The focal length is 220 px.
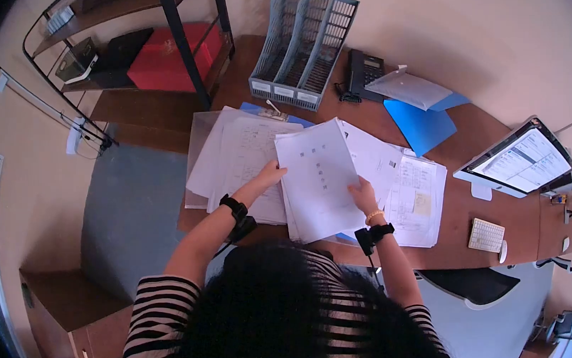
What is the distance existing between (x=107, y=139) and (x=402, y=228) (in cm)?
190.8

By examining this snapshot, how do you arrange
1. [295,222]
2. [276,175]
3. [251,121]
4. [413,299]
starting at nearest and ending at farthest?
1. [413,299]
2. [276,175]
3. [295,222]
4. [251,121]

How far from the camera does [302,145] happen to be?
58.8cm

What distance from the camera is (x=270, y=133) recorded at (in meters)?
0.650

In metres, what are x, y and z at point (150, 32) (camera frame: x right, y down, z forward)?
(-0.527, -0.555, 0.571)

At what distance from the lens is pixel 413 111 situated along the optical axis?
27.59 inches

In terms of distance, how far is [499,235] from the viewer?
22.81 inches

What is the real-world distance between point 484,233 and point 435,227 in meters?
0.297

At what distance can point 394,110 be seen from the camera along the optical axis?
0.692 metres

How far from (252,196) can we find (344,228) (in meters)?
0.293

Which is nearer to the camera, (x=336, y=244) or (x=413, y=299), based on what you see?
(x=413, y=299)

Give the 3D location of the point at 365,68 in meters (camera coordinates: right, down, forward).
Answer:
(0.290, -0.410, 0.691)

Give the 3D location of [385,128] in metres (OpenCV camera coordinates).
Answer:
(0.340, -0.177, 0.686)

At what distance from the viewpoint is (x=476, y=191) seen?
25.26 inches

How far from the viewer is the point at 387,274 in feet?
1.321

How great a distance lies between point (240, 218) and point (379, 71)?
692mm

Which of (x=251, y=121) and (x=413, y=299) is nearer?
(x=413, y=299)

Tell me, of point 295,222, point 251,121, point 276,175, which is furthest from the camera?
point 251,121

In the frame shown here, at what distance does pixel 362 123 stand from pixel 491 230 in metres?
0.725

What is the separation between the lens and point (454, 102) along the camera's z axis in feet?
1.795

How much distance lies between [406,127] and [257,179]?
56.6 centimetres

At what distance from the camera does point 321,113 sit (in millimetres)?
689

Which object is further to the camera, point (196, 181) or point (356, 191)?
point (196, 181)
